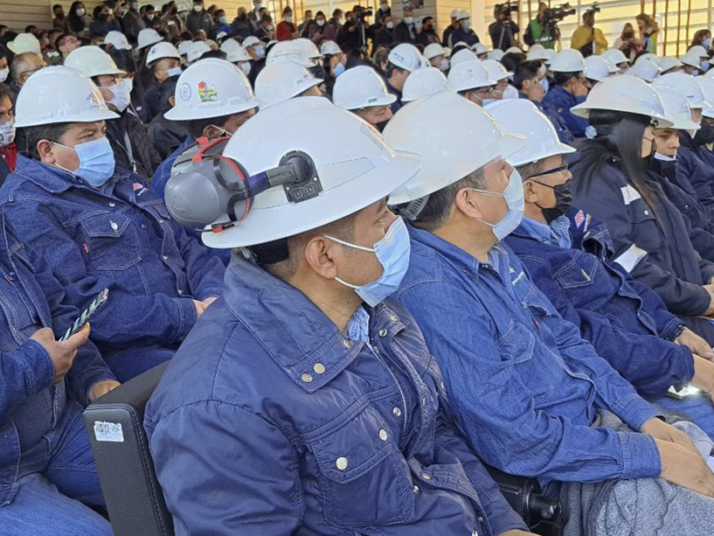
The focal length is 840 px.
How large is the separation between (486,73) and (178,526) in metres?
6.78

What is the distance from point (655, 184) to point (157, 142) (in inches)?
138

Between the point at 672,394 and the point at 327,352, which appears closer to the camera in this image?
the point at 327,352

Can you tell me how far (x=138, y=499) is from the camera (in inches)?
60.6

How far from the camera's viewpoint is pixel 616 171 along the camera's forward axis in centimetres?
356

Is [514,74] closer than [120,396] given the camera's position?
No

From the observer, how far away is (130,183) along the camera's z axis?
3.06 meters

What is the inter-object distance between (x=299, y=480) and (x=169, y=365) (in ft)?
1.12

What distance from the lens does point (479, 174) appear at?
7.51ft

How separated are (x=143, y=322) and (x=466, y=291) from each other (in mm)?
1118

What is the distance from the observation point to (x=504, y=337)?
2097 mm

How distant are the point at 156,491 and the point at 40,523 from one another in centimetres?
50

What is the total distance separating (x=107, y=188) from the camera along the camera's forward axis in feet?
9.67

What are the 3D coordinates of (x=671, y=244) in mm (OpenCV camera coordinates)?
(1342, -101, 3663)

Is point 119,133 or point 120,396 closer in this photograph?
point 120,396

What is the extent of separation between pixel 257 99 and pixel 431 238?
2.50 m

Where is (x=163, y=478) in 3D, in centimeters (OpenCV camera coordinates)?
(-33, 36, 142)

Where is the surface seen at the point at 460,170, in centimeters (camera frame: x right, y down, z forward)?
(27, -26, 225)

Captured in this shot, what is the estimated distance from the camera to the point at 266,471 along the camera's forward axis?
1.42 m

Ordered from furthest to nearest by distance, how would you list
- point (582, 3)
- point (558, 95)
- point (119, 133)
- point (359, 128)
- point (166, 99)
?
point (582, 3), point (558, 95), point (166, 99), point (119, 133), point (359, 128)

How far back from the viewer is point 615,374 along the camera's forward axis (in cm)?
245

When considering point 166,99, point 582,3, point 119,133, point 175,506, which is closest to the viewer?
point 175,506

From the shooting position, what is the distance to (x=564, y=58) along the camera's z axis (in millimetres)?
9335
